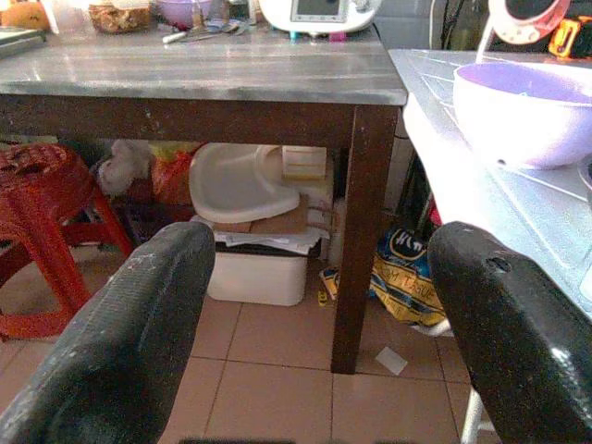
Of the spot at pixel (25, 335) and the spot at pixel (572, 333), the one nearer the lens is the spot at pixel (572, 333).
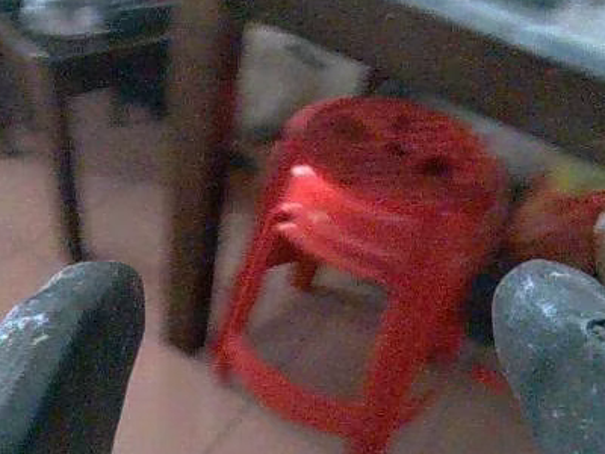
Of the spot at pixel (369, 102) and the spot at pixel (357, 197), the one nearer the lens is the spot at pixel (357, 197).
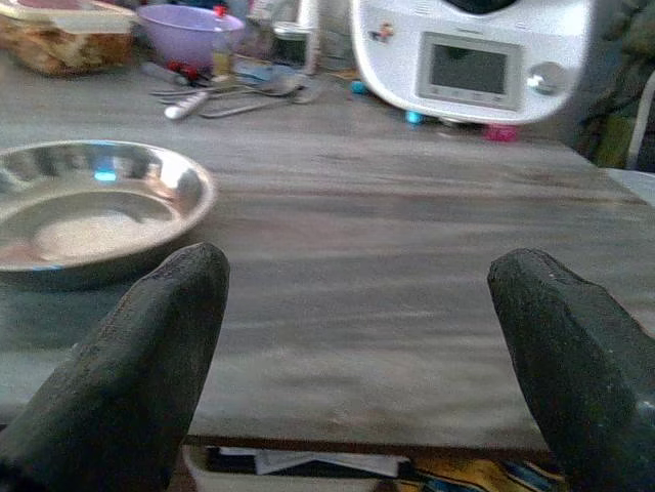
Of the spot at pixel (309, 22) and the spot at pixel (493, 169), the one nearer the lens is the spot at pixel (493, 169).
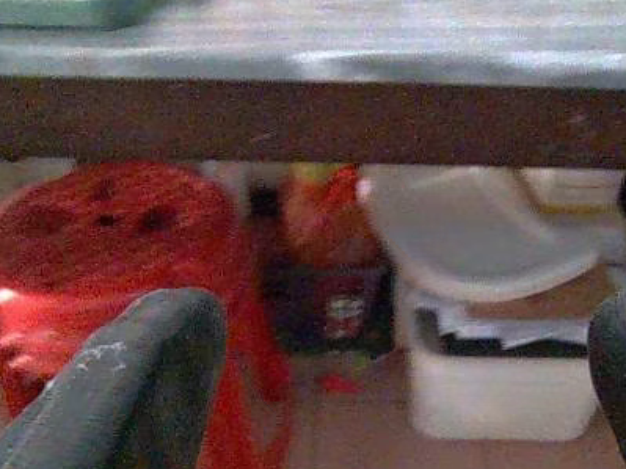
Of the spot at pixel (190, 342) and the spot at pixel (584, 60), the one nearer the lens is the spot at pixel (190, 342).
